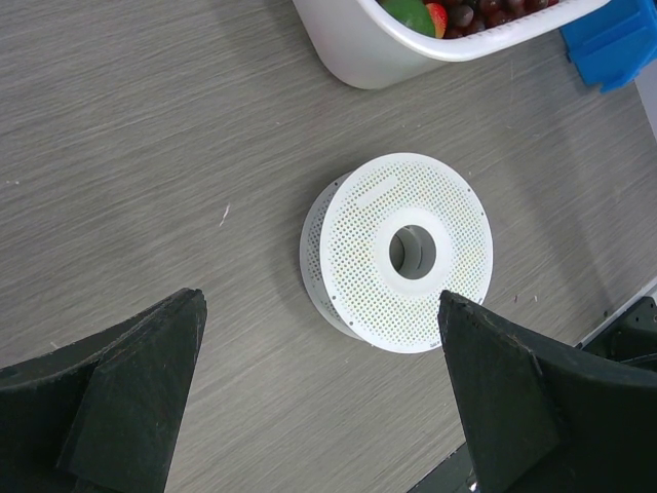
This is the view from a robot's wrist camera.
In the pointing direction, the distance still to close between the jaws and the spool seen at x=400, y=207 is 20.2 cm.
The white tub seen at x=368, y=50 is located 28.8 cm from the end effector's fingertips.
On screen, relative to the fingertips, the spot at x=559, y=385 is lower.
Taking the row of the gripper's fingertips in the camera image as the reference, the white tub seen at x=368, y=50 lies above it.
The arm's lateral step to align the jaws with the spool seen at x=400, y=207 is 7.5 cm to the right.
